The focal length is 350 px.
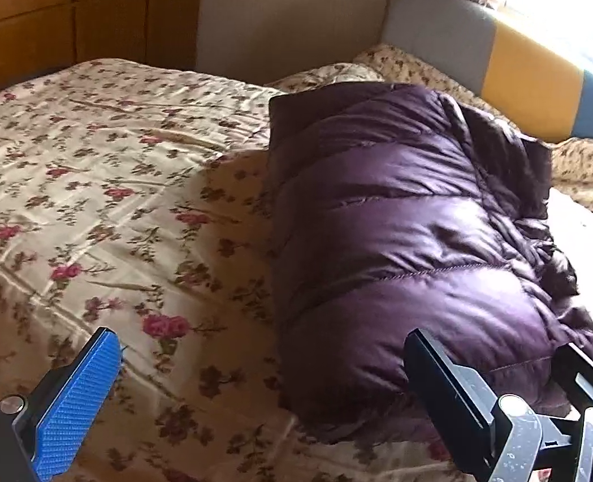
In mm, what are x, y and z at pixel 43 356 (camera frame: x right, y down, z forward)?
(-176, 84, 190)

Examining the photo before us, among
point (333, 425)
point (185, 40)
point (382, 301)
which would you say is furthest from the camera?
point (185, 40)

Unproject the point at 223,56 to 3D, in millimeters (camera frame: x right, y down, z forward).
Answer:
(-347, -912, 1535)

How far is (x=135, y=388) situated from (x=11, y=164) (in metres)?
0.33

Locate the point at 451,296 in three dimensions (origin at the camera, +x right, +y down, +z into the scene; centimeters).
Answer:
(7.3, 2.6, 15.2)

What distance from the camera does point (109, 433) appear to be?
0.18 meters

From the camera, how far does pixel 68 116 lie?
42.8 cm

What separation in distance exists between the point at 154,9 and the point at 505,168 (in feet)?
4.80

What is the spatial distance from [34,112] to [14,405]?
1.862 feet

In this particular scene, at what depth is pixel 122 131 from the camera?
406 mm

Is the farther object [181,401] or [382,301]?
[181,401]

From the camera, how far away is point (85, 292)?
21.7cm

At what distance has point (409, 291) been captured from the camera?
0.15m

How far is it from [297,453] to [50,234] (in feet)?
0.85

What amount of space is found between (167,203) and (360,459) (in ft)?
0.88

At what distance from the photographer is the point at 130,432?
0.18 m

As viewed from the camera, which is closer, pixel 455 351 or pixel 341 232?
pixel 455 351

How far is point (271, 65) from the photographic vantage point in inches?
58.66

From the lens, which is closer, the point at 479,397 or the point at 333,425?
the point at 479,397

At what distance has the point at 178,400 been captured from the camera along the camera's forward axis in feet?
0.60

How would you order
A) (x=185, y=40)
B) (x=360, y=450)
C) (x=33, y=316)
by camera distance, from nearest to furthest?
(x=360, y=450) → (x=33, y=316) → (x=185, y=40)

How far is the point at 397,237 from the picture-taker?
0.18 metres

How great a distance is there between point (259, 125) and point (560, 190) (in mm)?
1050
